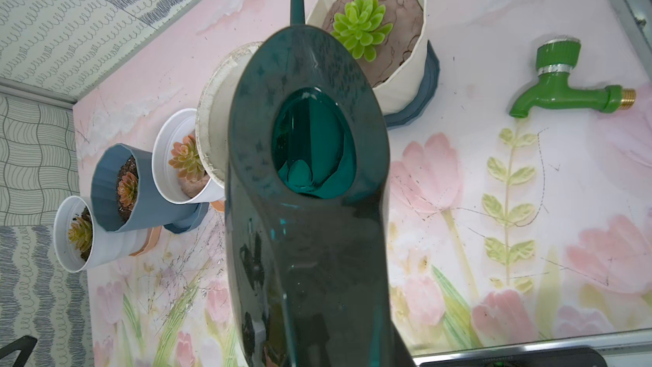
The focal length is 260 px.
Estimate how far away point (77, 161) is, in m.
0.754
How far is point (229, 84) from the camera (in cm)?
34.3
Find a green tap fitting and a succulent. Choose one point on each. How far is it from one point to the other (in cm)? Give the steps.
Green tap fitting: pixel (552, 94), depth ≈ 29.3 cm
Succulent: pixel (359, 33), depth ≈ 26.9 cm
Offset across the image ≈ 22.6 cm
Depth offset = 29.3 − 26.9 = 2.4 cm
Distance = √(offset across the image² + depth offset²) = √(22.6² + 2.4²) = 22.7 cm
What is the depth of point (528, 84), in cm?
32.1
